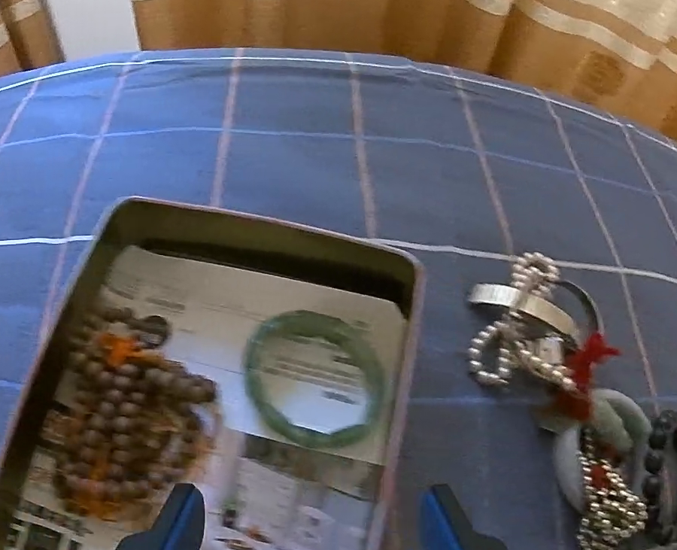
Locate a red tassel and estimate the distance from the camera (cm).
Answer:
(591, 356), 20.4 cm

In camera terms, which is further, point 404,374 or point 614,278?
point 614,278

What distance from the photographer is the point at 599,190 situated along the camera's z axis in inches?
12.90

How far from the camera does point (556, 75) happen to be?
0.696 metres

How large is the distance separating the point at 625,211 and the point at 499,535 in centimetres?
27.3

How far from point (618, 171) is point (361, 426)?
0.322 meters

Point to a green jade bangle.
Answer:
(315,386)

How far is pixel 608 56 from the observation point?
24.79 inches

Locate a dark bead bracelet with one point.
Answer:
[673, 479]

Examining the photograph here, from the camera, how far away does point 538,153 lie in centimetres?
33.6

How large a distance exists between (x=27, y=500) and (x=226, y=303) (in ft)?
0.455

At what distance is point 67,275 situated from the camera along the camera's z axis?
23.0 centimetres

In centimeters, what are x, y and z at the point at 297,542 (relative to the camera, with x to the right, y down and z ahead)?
(-1.7, 11.3, 17.3)

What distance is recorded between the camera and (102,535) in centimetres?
16.0

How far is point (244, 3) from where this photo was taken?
0.566 metres

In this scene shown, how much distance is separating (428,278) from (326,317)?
7.1 centimetres

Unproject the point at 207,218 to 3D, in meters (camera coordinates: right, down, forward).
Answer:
(-0.060, -0.028, 0.210)

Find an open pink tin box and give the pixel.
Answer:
[394,424]

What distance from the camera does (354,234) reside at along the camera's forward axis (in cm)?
26.6

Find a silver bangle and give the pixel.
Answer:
(520, 304)

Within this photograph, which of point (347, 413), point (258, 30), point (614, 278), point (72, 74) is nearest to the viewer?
point (347, 413)

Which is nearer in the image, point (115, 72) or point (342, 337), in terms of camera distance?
point (342, 337)
